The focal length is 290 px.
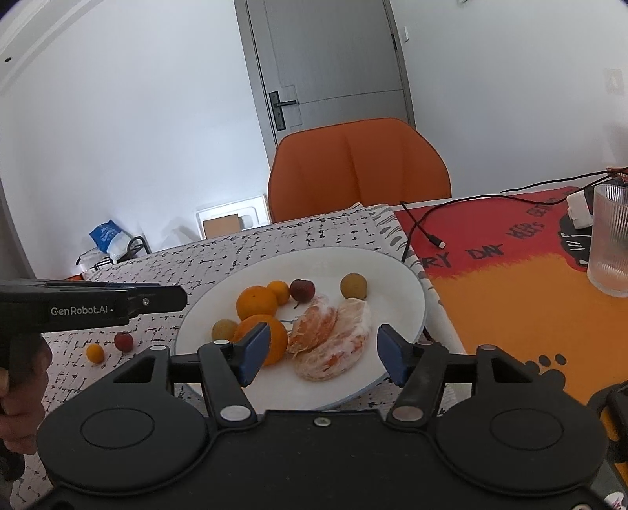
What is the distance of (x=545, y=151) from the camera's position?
59.1 centimetres

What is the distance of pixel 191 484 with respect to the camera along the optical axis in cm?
3.5

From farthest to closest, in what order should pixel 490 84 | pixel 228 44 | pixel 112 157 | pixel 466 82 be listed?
1. pixel 112 157
2. pixel 228 44
3. pixel 466 82
4. pixel 490 84

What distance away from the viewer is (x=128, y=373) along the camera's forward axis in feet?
0.22

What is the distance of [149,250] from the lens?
1852mm

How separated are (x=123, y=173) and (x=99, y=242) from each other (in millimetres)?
506

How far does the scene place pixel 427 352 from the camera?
0.09 m

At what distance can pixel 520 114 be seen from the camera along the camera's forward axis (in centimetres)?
64.5

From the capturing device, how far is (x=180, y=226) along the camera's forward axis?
1.81m

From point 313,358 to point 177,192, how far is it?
1857mm

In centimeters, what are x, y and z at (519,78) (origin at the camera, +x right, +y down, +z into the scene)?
(56.5, -52.0, 58.0)

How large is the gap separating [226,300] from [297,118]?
60.03 inches

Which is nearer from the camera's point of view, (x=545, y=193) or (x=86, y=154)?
(x=545, y=193)

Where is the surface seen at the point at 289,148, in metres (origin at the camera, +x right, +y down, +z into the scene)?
(-0.088, -0.292, 0.735)

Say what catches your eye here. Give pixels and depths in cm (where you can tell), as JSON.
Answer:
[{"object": "glass", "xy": [610, 251]}, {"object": "white plate", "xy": [408, 283], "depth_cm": 23.4}, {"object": "peeled orange halves", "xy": [332, 339], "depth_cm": 21.5}]

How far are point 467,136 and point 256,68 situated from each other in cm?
120.0

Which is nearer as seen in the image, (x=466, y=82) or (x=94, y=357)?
(x=94, y=357)

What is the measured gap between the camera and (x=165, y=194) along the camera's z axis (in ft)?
5.63
